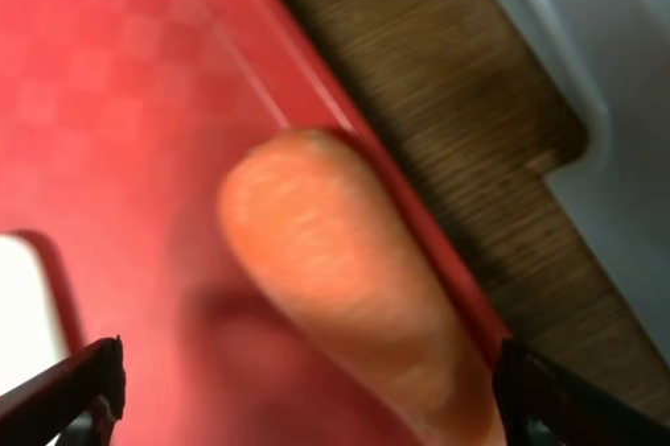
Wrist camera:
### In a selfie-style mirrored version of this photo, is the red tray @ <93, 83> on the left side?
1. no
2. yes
1

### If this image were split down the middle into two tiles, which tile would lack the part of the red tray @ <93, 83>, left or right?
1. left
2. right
2

